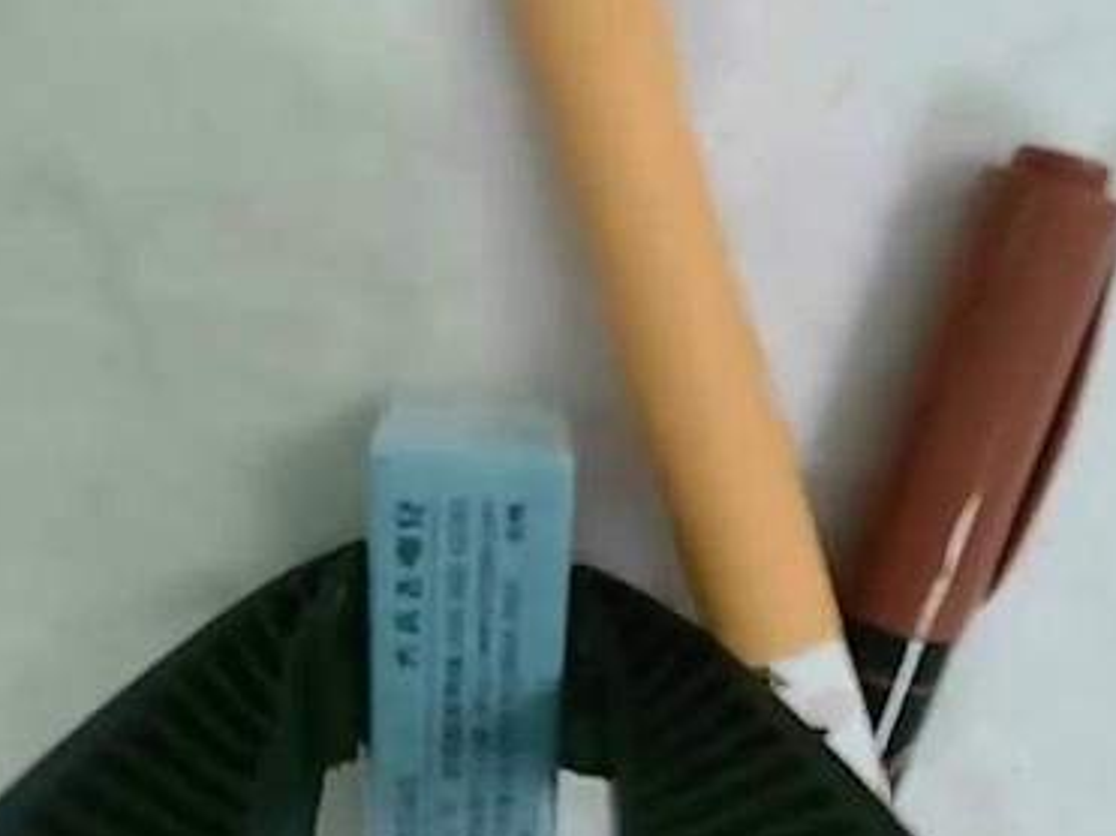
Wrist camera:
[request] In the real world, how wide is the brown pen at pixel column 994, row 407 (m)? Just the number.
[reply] 0.016
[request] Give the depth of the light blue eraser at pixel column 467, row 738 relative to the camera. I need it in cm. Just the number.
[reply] 12.0
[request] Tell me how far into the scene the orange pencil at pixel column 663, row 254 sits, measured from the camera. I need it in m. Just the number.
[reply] 0.124
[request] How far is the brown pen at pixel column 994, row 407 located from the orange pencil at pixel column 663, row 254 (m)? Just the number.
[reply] 0.035
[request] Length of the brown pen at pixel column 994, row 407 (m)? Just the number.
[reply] 0.057
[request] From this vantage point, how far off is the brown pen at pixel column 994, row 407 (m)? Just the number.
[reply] 0.127
